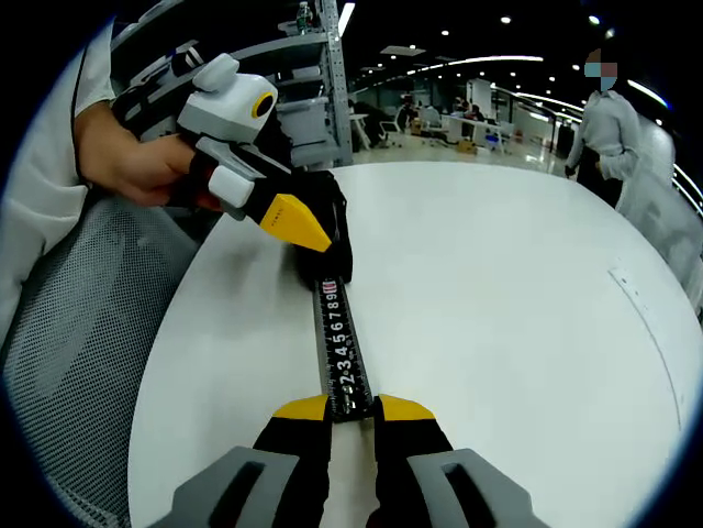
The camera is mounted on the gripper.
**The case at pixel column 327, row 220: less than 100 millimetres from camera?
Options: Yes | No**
No

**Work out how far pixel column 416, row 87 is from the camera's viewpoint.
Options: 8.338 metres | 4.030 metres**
4.030 metres

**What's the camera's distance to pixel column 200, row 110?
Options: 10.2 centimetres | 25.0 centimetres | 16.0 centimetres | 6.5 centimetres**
10.2 centimetres

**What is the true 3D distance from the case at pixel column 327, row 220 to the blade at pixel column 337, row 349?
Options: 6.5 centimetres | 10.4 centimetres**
10.4 centimetres

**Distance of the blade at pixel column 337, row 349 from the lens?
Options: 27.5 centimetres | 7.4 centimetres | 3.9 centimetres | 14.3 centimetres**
14.3 centimetres

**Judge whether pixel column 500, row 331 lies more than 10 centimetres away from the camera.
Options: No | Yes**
Yes

